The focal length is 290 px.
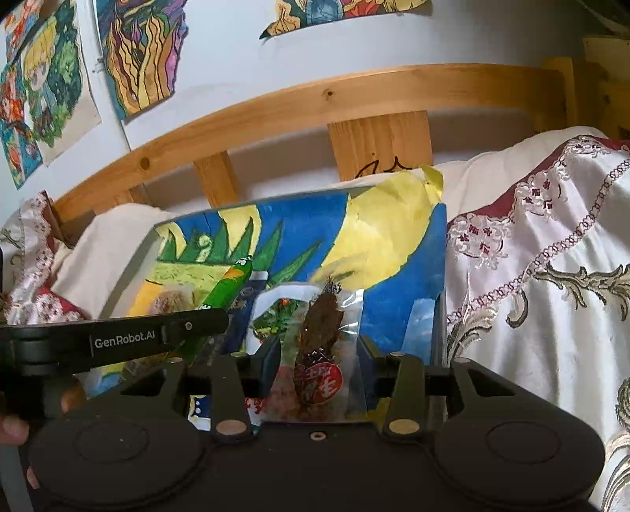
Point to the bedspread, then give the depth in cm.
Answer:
[551, 276], 14.6 cm

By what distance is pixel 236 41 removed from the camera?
1.007 ft

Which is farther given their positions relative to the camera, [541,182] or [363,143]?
[363,143]

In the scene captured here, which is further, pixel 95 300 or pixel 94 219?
pixel 94 219

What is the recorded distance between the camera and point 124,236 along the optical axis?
36.3cm

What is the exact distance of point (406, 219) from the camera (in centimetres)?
22.8

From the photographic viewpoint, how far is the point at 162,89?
352mm

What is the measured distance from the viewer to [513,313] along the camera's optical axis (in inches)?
6.32

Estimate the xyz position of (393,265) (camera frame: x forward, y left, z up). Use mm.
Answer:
(224, -57, 5)

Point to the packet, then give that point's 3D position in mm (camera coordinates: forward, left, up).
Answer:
[321, 347], at (145, -1, -38)

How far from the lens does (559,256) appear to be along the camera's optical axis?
0.488 feet

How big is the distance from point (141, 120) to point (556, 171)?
56.4cm

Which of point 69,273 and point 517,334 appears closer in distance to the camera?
point 517,334

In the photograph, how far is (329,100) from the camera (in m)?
0.292

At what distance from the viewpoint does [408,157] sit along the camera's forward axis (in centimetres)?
32.2

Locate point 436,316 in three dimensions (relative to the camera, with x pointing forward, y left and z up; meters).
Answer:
(0.164, -0.070, -0.026)

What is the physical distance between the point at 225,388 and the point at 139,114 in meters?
0.509

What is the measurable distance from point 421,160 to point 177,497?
36.4 cm

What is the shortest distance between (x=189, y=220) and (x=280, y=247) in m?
0.143
